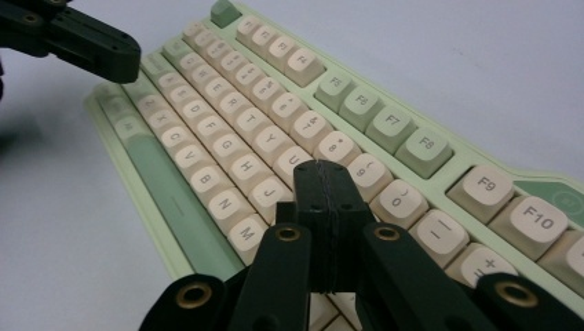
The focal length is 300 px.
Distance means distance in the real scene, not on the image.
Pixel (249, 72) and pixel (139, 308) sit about 0.141 meters from each other.
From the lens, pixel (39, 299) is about 0.159 meters away.
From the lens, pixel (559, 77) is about 0.185 meters away.
